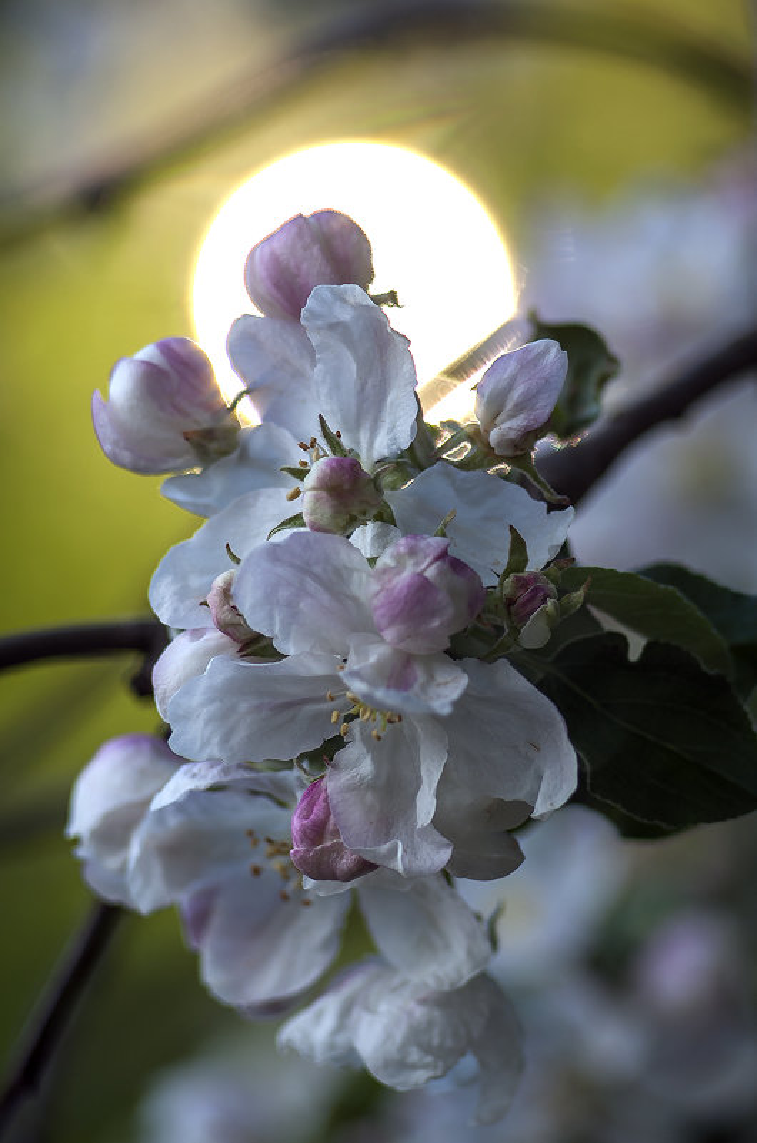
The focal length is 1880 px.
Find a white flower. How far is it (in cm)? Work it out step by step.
Pixel: (376, 715)
Edge pixels: (187, 638), (547, 812)
Size in the image = √((547 − 187)² + (812 − 638)²) = 400 px
Real size ≈ 4.1 cm
Distance from the camera = focal length × real size / size in the image = 1880 × 4.1 / 400 = 19.3 cm
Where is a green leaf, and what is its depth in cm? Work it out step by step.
Pixel: (653, 612)
Edge pixels: (567, 568), (732, 659)
Size in the image = √((732 − 567)² + (659 − 568)²) = 188 px
Real size ≈ 2.1 cm
Distance from the camera = focal length × real size / size in the image = 1880 × 2.1 / 188 = 21.0 cm
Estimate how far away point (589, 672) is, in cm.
21.1
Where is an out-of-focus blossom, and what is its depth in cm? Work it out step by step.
Pixel: (413, 1033)
Edge pixels: (290, 1019), (519, 1050)
Size in the image = √((519 − 290)² + (1050 − 1019)²) = 231 px
Real size ≈ 2.8 cm
Distance from the camera = focal length × real size / size in the image = 1880 × 2.8 / 231 = 22.8 cm
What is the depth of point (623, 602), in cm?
21.1
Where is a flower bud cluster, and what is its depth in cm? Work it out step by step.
Pixel: (333, 668)
Edge pixels: (319, 211), (376, 1075)
Size in the image = √((376 − 319)² + (1075 − 211)²) = 866 px
Real size ≈ 9.2 cm
Distance from the camera = focal length × real size / size in the image = 1880 × 9.2 / 866 = 20.0 cm
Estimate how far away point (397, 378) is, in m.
0.200
